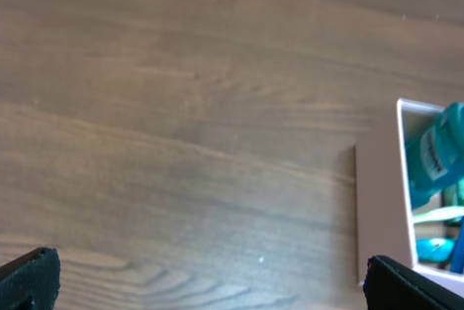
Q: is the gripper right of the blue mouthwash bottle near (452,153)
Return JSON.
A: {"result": false}
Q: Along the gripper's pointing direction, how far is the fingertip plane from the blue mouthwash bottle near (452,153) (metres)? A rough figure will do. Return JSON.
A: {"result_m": 0.21}
